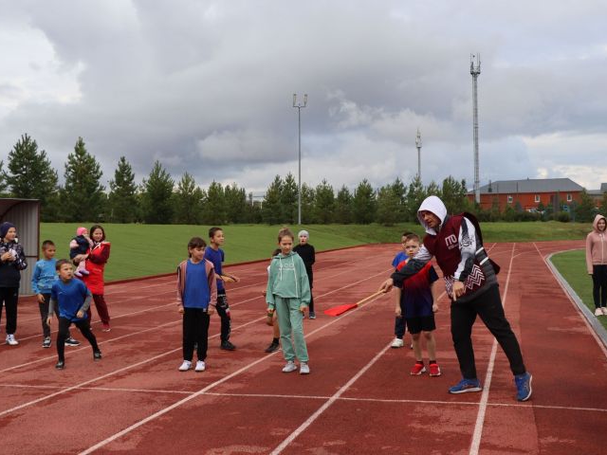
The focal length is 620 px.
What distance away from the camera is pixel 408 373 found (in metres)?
7.50

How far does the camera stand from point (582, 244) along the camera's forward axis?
51.9m

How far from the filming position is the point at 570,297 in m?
15.8

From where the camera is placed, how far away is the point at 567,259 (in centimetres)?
3236

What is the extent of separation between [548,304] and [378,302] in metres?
3.91

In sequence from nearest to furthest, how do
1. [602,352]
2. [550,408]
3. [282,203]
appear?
1. [550,408]
2. [602,352]
3. [282,203]

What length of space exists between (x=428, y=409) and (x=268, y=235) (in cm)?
4305

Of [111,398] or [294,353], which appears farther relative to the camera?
[294,353]

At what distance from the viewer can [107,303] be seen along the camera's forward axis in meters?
15.6

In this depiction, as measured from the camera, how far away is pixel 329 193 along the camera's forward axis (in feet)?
251

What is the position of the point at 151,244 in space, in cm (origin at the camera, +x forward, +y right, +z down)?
(3550, -872, 95)

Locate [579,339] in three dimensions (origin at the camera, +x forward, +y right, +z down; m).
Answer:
(9.74, 4.32, 1.76)

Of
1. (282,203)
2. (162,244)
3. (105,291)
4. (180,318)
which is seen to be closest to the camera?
(180,318)

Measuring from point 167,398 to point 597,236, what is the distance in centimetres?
872

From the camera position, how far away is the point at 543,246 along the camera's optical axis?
47.8 metres

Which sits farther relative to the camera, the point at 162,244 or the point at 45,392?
the point at 162,244

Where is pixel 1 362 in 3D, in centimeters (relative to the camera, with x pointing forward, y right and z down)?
(840, -410, 183)

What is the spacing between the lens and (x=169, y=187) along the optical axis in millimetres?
65020

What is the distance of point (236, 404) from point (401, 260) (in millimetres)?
3652

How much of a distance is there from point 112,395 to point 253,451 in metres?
2.42

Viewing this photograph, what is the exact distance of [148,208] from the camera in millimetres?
64076

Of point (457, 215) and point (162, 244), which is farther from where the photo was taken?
point (162, 244)

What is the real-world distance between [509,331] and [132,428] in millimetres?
3688
